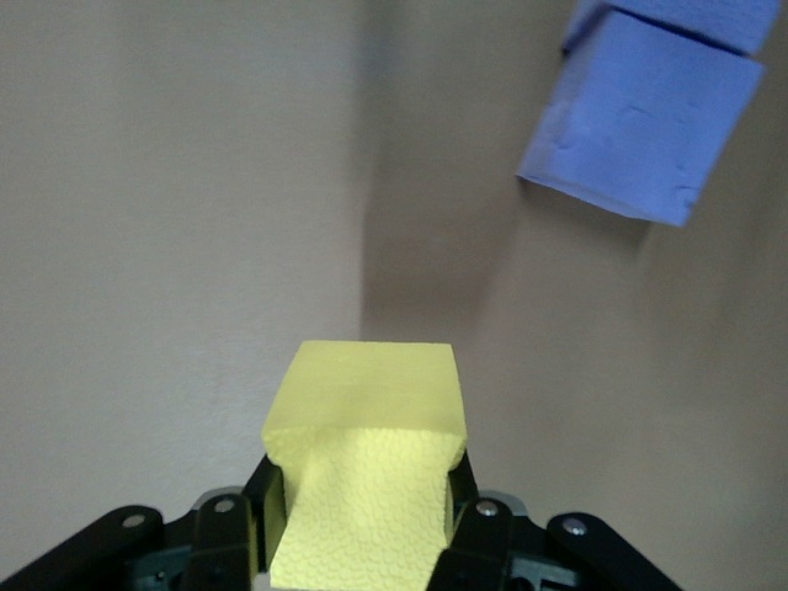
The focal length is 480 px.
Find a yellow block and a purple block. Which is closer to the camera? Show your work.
Yellow block: at (365, 434), depth: about 13.5 cm
Purple block: at (647, 104), depth: about 17.7 cm
Depths: 13.5 < 17.7
Answer: yellow block
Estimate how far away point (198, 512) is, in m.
0.11
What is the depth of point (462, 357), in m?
0.27
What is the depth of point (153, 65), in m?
0.22
